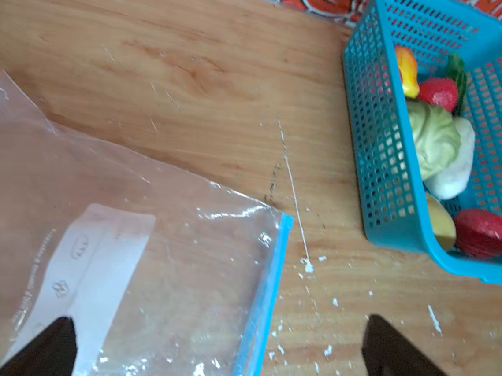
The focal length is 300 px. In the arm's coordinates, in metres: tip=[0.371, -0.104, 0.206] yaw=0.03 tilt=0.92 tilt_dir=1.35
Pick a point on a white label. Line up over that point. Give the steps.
White label: pixel (123, 234)
Where the gripper would land: (146, 314)
Offset right in the image ≈ -0.028 m
Offset up in the image ≈ 0.052 m
Image right, in the arm's axes = (cos(yaw), sin(yaw)) = (cos(0.03), sin(0.03)) = (1.000, 0.030)
Image up, in the arm's axes = (-sin(yaw), cos(yaw)) = (-0.030, 1.000)
Move = offset right × image right + offset up × image up = -0.028 × (1.000, 0.030) + 0.052 × (-0.030, 1.000) = (-0.030, 0.051) m
New position = tip + move = (0.371, -0.104) + (-0.030, 0.051) = (0.341, -0.053) m
Distance to move = √((-0.030)² + 0.051²) = 0.059 m
Lined up before moving (within 0.02 m)? 0.059 ≥ 0.02, so no
